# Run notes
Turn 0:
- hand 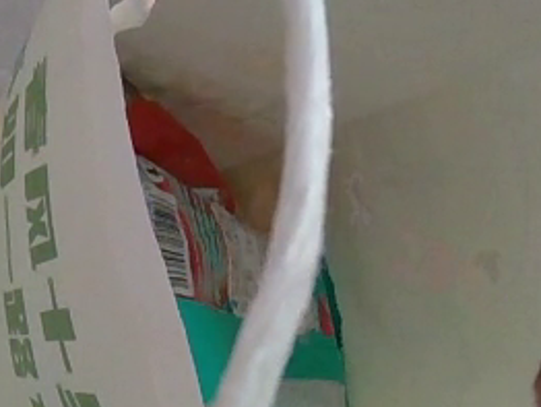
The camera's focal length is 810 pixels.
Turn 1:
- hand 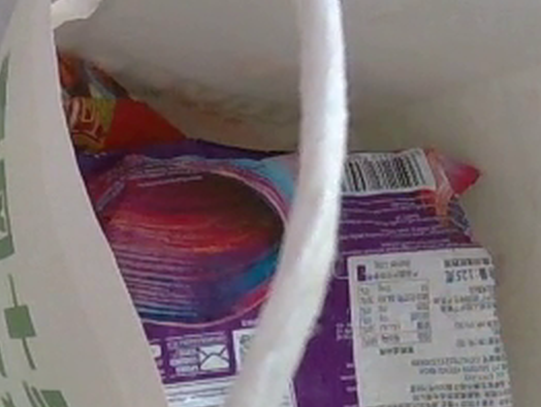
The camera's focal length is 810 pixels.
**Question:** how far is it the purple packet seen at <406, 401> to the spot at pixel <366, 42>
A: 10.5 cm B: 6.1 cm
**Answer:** A

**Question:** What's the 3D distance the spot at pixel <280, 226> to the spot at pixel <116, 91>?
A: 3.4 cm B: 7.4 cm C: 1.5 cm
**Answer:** B

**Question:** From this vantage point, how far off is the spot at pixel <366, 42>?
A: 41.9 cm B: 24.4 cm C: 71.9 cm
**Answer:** B

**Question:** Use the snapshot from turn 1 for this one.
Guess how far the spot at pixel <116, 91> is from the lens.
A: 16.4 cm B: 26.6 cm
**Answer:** B

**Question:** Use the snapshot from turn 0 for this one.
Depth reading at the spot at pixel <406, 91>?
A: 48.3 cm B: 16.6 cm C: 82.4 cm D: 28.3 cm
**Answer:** D

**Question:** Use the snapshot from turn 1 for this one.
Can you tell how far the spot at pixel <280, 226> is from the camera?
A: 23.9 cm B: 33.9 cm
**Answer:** A

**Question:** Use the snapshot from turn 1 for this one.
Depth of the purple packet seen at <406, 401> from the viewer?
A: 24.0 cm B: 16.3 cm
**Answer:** A

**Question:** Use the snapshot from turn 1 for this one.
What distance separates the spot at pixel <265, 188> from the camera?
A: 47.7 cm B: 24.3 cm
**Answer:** B

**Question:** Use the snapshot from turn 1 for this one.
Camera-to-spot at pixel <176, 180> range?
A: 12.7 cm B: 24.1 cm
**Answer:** B

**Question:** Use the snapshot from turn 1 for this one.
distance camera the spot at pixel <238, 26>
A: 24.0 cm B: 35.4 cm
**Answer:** A

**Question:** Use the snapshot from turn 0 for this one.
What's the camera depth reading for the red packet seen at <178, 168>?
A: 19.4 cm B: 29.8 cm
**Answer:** B

